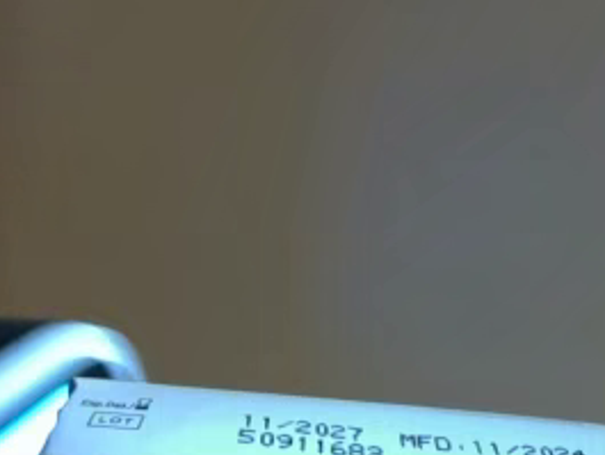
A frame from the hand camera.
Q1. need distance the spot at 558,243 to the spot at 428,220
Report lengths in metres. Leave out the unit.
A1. 0.043

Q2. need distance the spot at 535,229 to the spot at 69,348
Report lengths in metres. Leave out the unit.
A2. 0.145

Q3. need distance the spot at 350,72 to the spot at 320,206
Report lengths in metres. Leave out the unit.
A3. 0.046

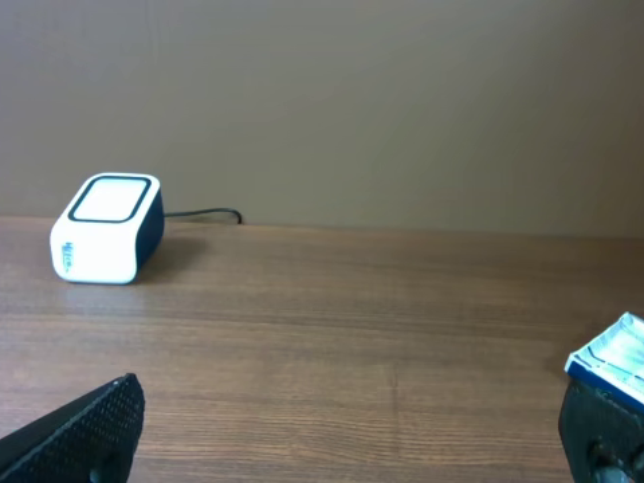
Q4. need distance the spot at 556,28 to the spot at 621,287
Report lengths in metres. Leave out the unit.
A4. 0.328

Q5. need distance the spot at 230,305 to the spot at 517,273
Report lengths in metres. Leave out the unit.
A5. 0.347

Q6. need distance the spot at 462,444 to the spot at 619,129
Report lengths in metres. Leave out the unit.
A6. 0.500

